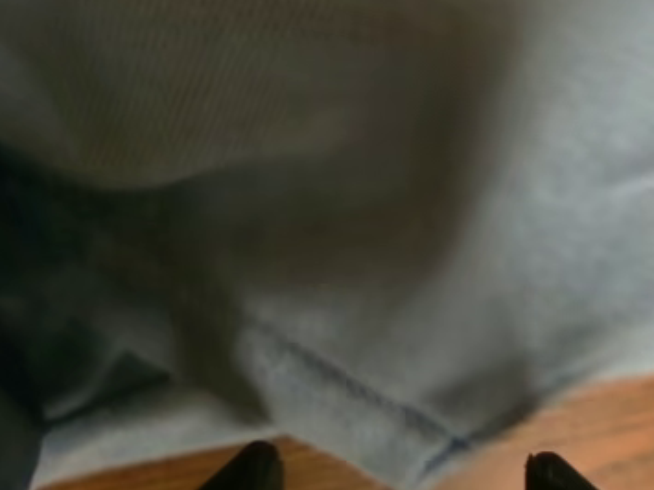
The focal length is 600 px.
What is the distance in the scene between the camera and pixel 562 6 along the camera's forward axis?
79mm

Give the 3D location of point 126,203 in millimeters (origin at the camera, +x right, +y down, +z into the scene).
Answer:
(-31, -7, 100)

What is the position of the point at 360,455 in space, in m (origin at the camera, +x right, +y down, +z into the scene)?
(0.007, 0.042, 0.119)

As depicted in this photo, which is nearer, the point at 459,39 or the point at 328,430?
the point at 459,39

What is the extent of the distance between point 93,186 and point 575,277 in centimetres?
8.0

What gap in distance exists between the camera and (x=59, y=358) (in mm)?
113

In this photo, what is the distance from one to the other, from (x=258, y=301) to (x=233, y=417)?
0.086 feet

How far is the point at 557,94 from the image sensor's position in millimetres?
84

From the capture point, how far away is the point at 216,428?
118 millimetres

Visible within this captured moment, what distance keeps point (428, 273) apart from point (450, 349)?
0.053 ft

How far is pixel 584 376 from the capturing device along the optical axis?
4.22 inches

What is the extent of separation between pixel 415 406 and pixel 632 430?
0.04 m

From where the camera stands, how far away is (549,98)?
8.5 centimetres

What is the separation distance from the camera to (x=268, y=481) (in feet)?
0.29

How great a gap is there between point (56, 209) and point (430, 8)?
66mm

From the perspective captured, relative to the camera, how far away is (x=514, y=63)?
0.272 feet

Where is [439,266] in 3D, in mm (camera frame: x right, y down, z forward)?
(19, 4, 100)

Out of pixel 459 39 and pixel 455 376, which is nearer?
pixel 459 39

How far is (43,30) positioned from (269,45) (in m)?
0.03

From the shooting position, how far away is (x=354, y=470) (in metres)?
0.12
